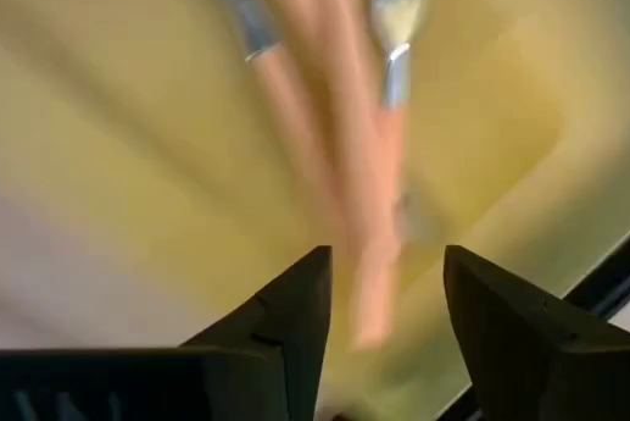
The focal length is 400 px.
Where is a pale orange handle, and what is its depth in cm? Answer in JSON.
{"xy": [273, 62], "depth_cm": 16.6}
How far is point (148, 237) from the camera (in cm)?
18.3
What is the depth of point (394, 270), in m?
0.193
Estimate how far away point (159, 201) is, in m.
0.180
